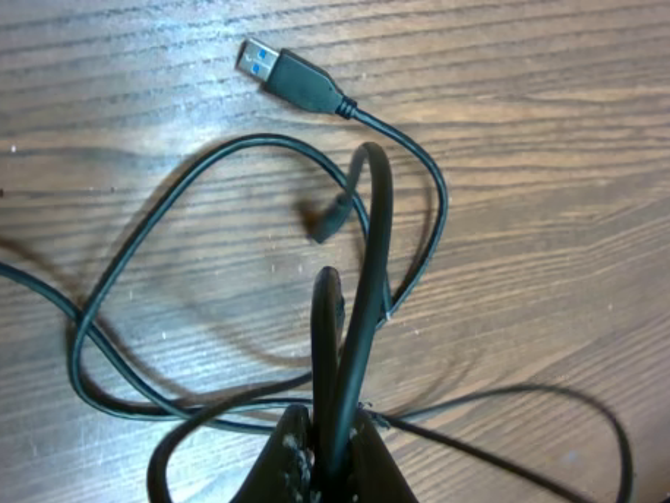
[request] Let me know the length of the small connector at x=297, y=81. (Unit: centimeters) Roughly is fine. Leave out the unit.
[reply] 5
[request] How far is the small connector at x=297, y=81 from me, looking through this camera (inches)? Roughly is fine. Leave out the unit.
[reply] 7
